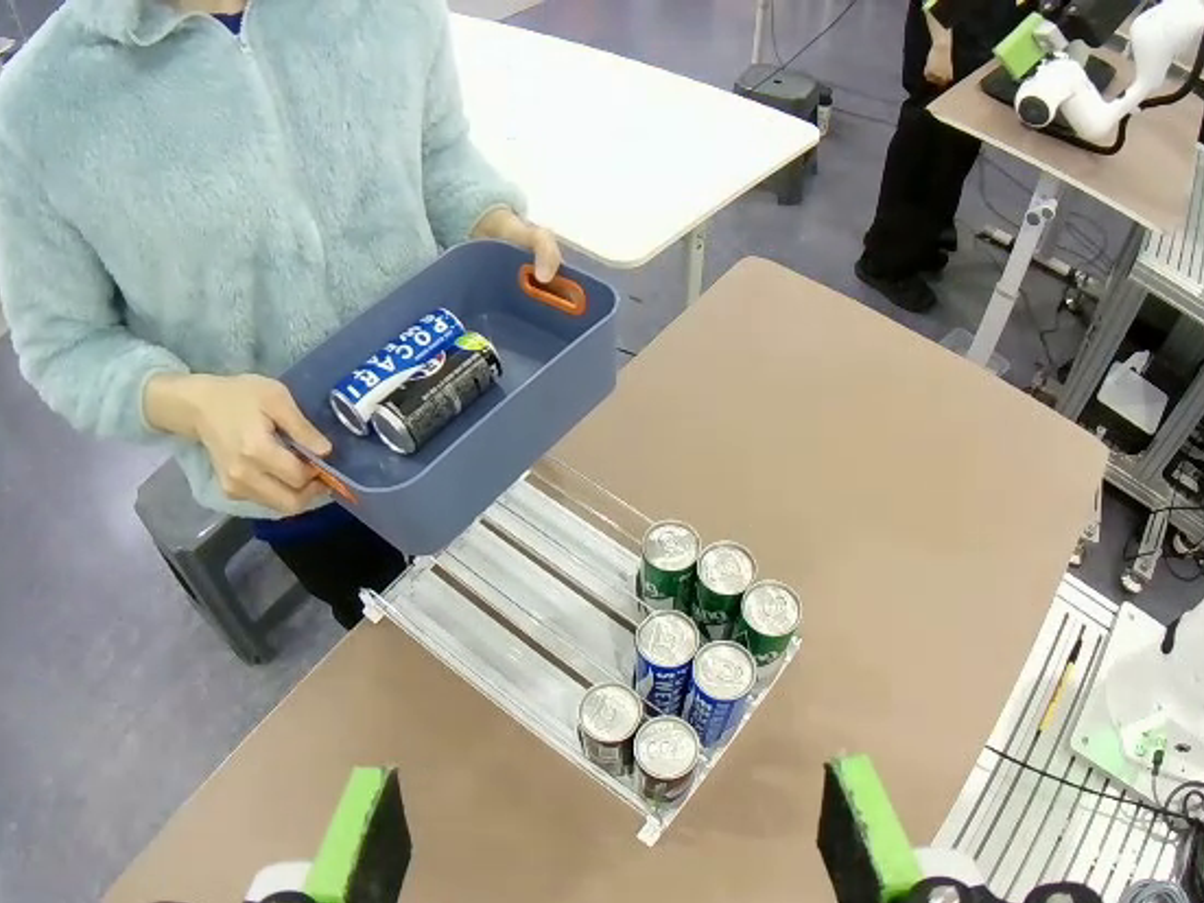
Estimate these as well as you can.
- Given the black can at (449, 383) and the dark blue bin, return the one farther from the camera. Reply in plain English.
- Of the two, the black can at (449, 383) and the dark blue bin, the farther is the black can.
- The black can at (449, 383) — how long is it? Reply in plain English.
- End to end, the black can at (449, 383) spans about 0.125 metres.
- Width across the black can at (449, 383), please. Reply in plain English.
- For the black can at (449, 383), the width is 0.047 metres.
